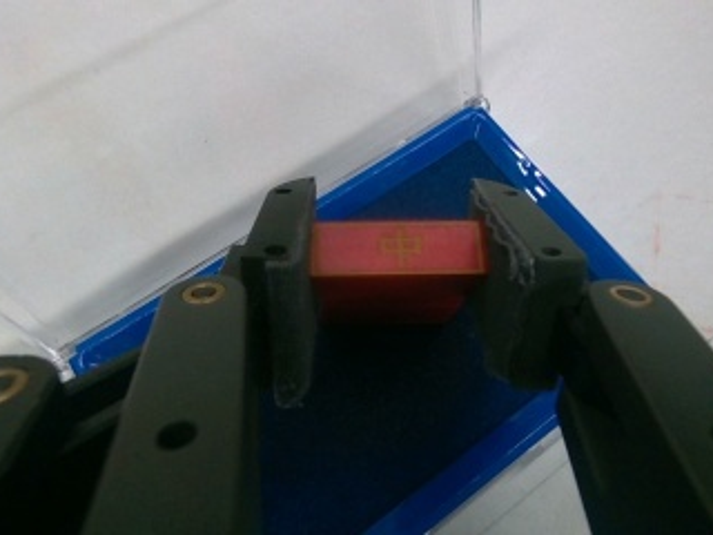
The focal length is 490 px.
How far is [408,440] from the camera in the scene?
11.4 cm

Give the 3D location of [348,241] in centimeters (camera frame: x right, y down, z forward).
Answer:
(-0.2, -0.5, 9.9)

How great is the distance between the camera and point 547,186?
0.135 metres

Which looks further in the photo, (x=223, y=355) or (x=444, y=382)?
(x=444, y=382)

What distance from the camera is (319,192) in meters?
0.153

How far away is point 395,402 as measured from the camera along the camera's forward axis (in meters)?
0.117

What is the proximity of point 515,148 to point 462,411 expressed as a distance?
0.075m

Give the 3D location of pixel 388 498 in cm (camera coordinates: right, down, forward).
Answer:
(0.7, 5.2, 10.9)

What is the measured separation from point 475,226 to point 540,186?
4.4cm

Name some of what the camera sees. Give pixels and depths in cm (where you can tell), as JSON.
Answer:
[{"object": "blue box", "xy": [511, 181]}, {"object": "small red block", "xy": [393, 261], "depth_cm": 9.8}]

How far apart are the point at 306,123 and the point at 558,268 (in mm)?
108

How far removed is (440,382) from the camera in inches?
4.66

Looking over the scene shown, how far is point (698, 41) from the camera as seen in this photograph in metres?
0.172

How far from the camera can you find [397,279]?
0.098 meters

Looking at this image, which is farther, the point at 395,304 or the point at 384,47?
the point at 384,47

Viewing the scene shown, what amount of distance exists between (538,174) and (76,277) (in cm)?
13.8

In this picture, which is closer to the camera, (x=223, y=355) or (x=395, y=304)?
(x=223, y=355)

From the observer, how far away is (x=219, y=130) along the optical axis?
0.161 m
